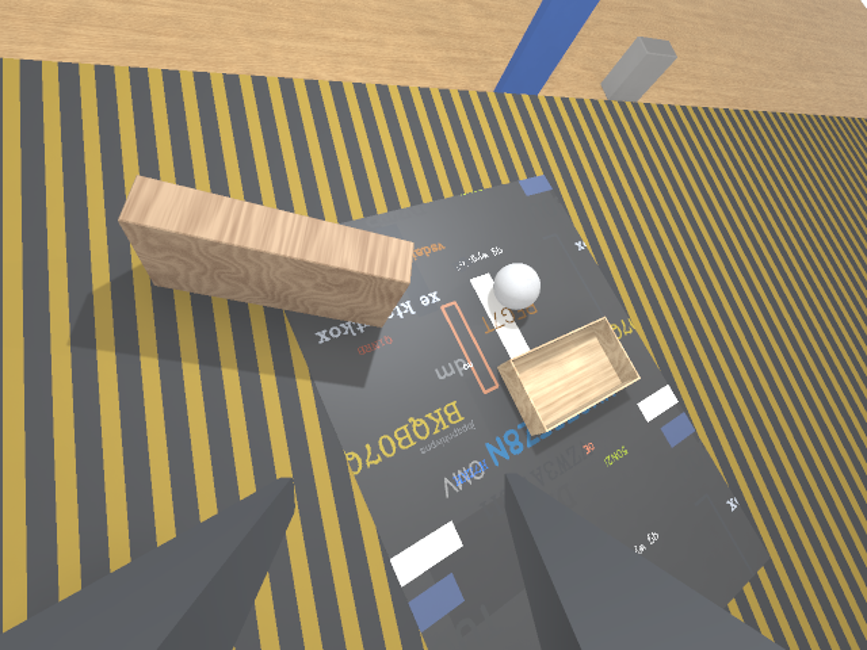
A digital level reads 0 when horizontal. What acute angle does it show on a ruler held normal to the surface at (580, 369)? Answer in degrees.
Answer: 90
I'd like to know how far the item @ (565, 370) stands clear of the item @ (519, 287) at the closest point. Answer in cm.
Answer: 4
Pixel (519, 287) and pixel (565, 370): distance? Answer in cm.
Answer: 10
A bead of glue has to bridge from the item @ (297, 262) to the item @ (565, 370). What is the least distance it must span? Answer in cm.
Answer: 11
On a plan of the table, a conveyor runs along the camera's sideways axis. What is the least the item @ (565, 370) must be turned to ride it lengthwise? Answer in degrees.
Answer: 27
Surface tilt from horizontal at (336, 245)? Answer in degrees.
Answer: 0
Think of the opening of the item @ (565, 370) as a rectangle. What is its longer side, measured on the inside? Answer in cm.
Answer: 12
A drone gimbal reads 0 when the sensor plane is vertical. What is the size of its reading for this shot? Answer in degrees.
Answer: 62
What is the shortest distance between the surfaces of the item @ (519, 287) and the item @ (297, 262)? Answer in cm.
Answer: 10
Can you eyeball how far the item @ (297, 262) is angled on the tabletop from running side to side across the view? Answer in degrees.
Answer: 4
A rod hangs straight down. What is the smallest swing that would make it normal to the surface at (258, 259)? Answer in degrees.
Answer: 90
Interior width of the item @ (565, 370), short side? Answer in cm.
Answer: 6
